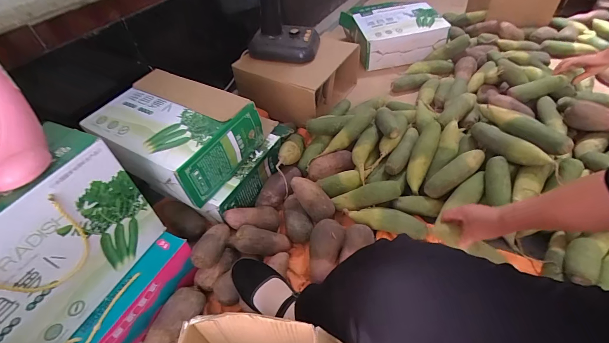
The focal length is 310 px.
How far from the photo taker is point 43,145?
0.46 metres

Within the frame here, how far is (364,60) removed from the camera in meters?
1.34

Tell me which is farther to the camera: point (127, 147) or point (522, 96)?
point (522, 96)

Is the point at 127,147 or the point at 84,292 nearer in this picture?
the point at 84,292

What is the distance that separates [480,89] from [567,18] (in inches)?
35.65

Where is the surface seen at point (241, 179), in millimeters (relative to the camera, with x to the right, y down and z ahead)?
(-162, 21, 788)

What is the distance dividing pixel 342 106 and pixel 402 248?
882mm

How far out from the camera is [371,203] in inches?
31.68

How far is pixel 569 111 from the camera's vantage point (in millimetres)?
889

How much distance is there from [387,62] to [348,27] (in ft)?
0.95

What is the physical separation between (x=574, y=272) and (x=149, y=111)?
3.347 ft

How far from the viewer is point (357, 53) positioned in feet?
3.88

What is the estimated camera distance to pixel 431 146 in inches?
33.87

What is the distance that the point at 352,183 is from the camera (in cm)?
87.4

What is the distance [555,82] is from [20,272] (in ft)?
4.70

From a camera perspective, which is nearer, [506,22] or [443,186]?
[443,186]

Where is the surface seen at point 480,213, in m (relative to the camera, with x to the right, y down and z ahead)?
(0.324, 0.078, 0.563)

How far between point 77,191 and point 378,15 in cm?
141.5

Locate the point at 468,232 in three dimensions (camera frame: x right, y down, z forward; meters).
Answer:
(0.316, 0.117, 0.589)

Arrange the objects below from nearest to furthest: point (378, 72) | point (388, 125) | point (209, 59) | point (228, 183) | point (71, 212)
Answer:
point (71, 212) → point (228, 183) → point (388, 125) → point (209, 59) → point (378, 72)

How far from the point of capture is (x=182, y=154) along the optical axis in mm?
662

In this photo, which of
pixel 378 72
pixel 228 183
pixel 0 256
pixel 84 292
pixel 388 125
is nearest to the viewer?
pixel 0 256

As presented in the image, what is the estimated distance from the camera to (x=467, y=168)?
0.80 m
